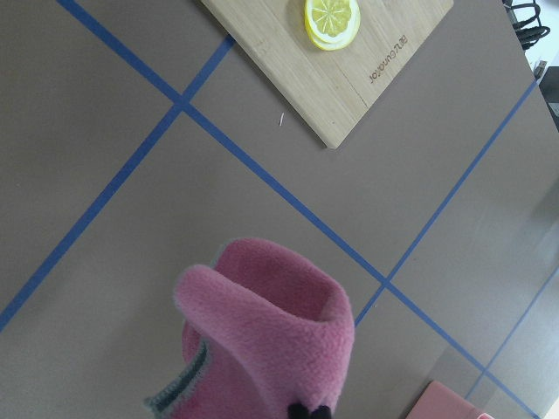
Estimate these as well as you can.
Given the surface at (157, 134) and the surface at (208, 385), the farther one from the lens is the surface at (157, 134).
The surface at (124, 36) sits 35.5 cm from the camera.
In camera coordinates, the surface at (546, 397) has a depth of 99.9 cm.
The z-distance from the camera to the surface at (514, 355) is 85.9 cm.
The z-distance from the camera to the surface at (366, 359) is 63.1 cm.
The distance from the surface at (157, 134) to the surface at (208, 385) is 26.8 cm.
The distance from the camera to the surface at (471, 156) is 61.2 cm.
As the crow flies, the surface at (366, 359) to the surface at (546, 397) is 68.2 cm.
